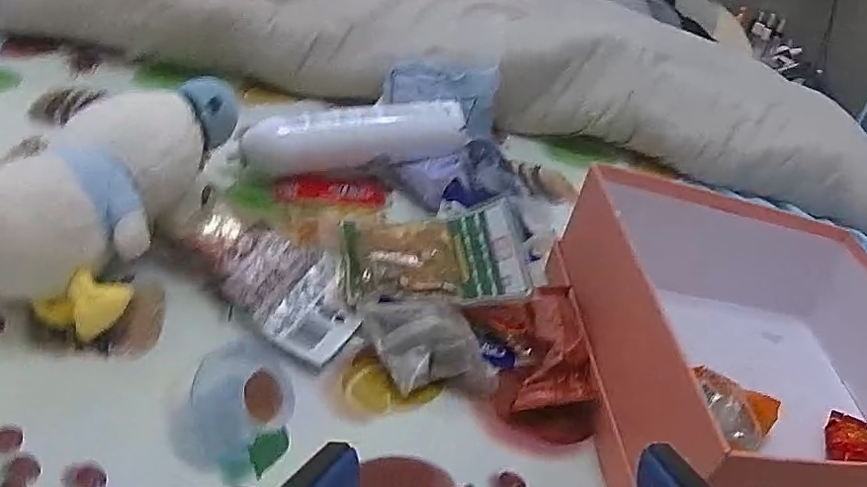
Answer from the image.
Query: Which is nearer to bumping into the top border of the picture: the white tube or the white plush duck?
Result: The white tube
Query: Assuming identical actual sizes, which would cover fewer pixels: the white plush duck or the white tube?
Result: The white tube
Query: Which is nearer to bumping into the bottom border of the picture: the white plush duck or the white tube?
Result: The white plush duck
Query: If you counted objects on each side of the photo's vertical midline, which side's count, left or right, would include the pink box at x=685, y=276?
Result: Right
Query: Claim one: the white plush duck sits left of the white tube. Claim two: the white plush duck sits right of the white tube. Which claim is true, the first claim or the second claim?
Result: The first claim
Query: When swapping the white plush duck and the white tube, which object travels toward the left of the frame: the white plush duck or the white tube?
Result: The white tube
